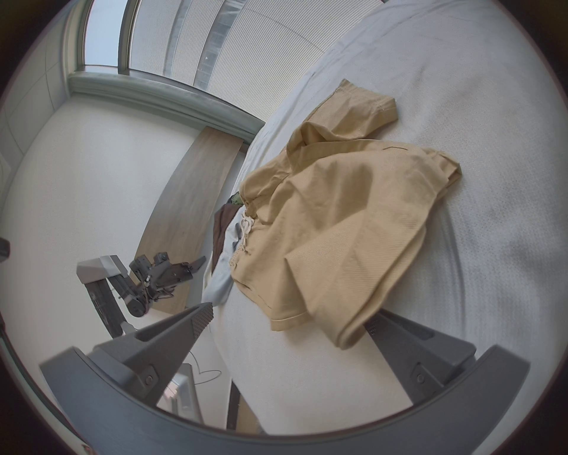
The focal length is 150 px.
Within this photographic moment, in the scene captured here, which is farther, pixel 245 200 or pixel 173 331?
pixel 245 200

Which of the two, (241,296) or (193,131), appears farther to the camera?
(193,131)

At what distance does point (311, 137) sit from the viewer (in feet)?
0.612

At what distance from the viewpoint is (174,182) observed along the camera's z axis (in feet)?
3.107

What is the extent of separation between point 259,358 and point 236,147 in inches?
58.67

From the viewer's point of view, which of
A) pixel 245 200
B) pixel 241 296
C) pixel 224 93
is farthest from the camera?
pixel 224 93

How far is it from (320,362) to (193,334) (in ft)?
0.412

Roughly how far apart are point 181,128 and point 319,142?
5.236 ft

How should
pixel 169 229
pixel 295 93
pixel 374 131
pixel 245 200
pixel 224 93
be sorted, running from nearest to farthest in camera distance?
pixel 374 131
pixel 245 200
pixel 295 93
pixel 169 229
pixel 224 93

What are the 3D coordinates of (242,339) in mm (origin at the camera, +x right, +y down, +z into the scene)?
(-84, 226, 265)

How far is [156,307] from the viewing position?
67.8 cm

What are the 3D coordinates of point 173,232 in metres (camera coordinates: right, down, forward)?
(-0.718, 0.028, 0.864)

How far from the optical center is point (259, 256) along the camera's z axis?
278mm

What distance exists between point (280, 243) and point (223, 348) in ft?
1.173

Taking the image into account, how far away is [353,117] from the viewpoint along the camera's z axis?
0.152 m

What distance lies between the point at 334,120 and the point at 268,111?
1.199 meters

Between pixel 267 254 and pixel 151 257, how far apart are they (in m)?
0.945

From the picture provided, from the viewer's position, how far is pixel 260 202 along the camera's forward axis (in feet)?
1.209

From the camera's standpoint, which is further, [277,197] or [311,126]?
[277,197]

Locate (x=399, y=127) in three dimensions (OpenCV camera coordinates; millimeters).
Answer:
(124, -108, 121)

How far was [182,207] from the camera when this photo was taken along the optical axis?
934 millimetres

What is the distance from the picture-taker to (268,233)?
26.0cm

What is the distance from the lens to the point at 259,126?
46.24 inches
